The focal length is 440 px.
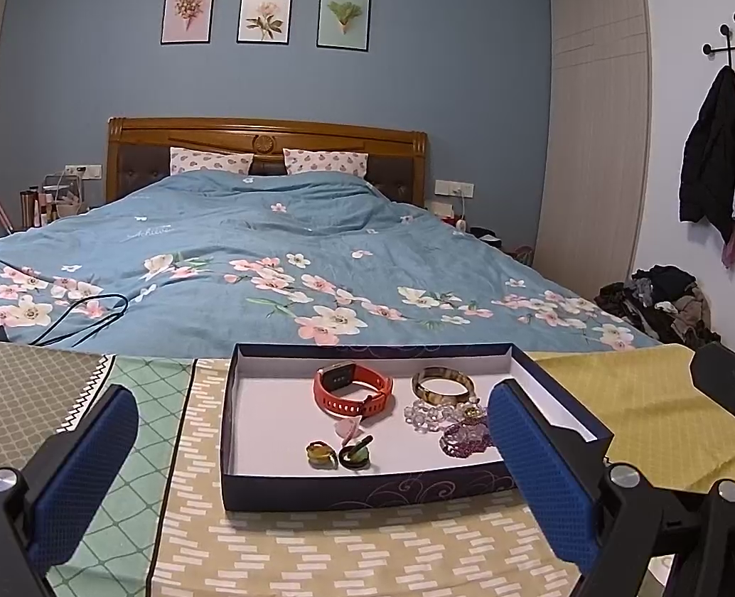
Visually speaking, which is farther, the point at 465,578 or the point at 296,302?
the point at 296,302

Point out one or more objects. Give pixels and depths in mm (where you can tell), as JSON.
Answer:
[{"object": "red watch", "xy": [354, 391]}, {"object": "shallow dark blue box", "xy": [362, 497], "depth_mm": 258}, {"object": "gold bangle", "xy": [443, 388]}]

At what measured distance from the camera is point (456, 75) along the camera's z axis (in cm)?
232.9

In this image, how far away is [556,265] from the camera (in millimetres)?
2528

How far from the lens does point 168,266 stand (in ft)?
2.84

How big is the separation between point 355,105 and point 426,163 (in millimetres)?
532

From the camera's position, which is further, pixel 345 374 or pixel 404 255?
pixel 404 255

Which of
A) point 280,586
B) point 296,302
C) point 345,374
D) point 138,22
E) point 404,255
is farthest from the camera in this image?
point 138,22

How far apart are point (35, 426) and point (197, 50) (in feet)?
7.83

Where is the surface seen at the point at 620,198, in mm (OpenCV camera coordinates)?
(1323, -478, 1953)

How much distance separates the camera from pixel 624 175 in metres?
1.90

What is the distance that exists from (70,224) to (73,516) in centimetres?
147.2

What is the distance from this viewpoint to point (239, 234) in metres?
1.12

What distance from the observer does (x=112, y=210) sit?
57.97 inches

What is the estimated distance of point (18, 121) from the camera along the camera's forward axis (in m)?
1.88

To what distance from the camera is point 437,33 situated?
2224mm

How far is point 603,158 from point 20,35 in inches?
139.96

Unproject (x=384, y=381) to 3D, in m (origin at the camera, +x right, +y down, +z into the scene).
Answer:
(0.016, 0.076, 0.398)
